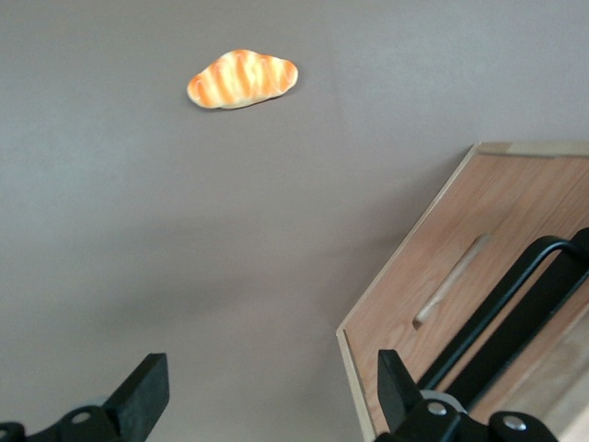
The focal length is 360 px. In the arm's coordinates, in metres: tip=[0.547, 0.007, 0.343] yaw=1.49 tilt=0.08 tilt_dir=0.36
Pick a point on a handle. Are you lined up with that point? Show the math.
Handle: pixel (515, 308)
Spot straight below the gripper: (278, 206)
Offset right in the image ≈ 0.179 m
Offset up in the image ≈ -0.035 m
Image right, in the arm's axes = (cos(yaw), sin(yaw)) = (cos(1.49), sin(1.49)) = (0.081, 0.997)
Image up, in the arm's axes = (-sin(yaw), cos(yaw)) = (-0.997, 0.081)
Move = offset right * image right + offset up * image up = 0.179 * (0.081, 0.997) + (-0.035) * (-0.997, 0.081) = (0.049, 0.176) m
New position = tip + move = (0.547, 0.007) + (0.049, 0.176) = (0.596, 0.183) m
Distance to move = sqrt(0.049^2 + 0.176^2) = 0.183 m
Lined up (within 0.02 m)? 0.183 >= 0.02, so no
